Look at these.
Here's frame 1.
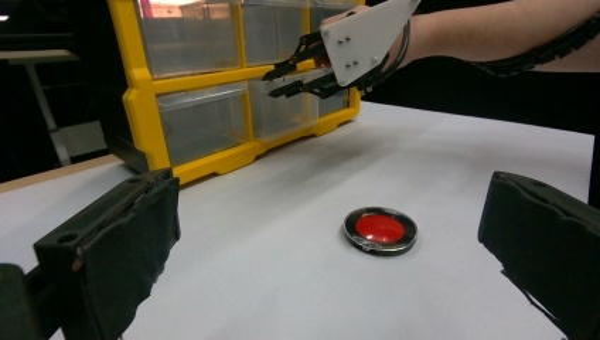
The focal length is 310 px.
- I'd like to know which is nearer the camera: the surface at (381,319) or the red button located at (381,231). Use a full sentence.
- Of the red button located at (381,231) and the surface at (381,319), the one nearer the lens is the surface at (381,319).
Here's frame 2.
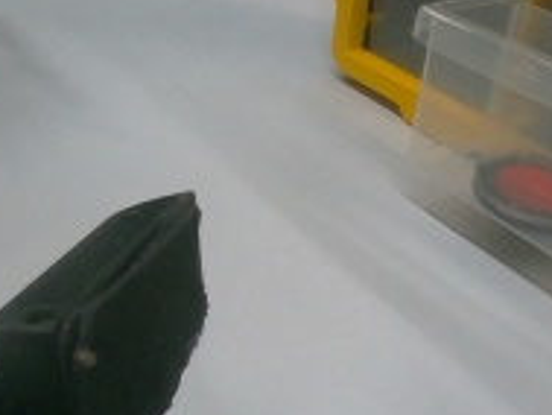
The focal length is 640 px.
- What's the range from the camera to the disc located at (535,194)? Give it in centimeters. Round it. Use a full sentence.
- In this image, the depth of the disc located at (535,194) is roughly 25 cm.
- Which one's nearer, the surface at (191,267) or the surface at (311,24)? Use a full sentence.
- Of the two, the surface at (191,267) and the surface at (311,24), the one nearest the camera is the surface at (191,267).
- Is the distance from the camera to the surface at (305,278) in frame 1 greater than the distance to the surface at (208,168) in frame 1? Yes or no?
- No.
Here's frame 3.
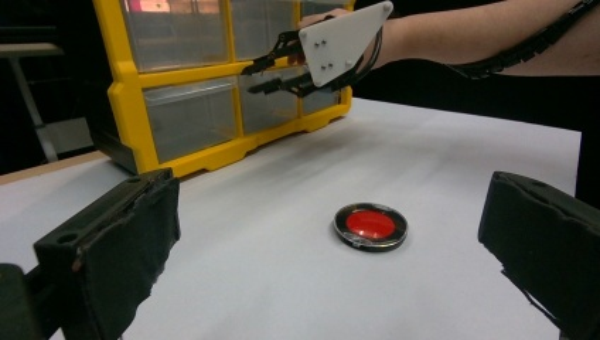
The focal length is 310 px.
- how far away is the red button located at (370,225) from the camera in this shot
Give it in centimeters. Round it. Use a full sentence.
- Relative to the camera, the red button located at (370,225) sits at a depth of 26 cm.
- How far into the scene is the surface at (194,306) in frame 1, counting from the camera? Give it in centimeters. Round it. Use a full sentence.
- The depth at the surface at (194,306) in frame 1 is 20 cm.
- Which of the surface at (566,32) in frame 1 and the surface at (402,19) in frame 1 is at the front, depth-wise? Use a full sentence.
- Of the surface at (566,32) in frame 1 and the surface at (402,19) in frame 1, the camera is closer to the surface at (402,19) in frame 1.
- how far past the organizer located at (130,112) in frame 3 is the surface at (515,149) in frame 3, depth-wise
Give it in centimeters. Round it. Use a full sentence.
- The depth of the surface at (515,149) in frame 3 minus the depth of the organizer located at (130,112) in frame 3 comes out to 14 cm.
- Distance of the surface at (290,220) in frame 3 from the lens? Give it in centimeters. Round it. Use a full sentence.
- The camera is separated from the surface at (290,220) in frame 3 by 28 cm.
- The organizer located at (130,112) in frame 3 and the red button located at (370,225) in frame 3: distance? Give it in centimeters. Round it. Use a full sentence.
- The real-world distance between the organizer located at (130,112) in frame 3 and the red button located at (370,225) in frame 3 is approximately 24 cm.
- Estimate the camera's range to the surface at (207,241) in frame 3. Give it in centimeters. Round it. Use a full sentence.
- The surface at (207,241) in frame 3 has a depth from the camera of 25 cm.
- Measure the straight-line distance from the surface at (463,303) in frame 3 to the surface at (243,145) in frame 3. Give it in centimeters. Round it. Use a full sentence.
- Measured point to point, the surface at (463,303) in frame 3 and the surface at (243,145) in frame 3 are 30 cm apart.
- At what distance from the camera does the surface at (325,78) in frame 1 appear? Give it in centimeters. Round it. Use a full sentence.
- The image puts the surface at (325,78) in frame 1 at a depth of 34 cm.
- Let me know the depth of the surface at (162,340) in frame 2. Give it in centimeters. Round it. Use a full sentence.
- In camera coordinates, the surface at (162,340) in frame 2 has a depth of 8 cm.
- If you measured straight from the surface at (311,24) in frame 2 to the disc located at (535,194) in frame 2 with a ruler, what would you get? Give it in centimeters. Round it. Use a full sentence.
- The distance separating the surface at (311,24) in frame 2 and the disc located at (535,194) in frame 2 is roughly 33 cm.
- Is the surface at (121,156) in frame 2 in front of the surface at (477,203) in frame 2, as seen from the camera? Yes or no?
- No.
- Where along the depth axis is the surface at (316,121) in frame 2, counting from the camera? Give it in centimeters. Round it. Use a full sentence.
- The distance from the camera to the surface at (316,121) in frame 2 is 39 cm.
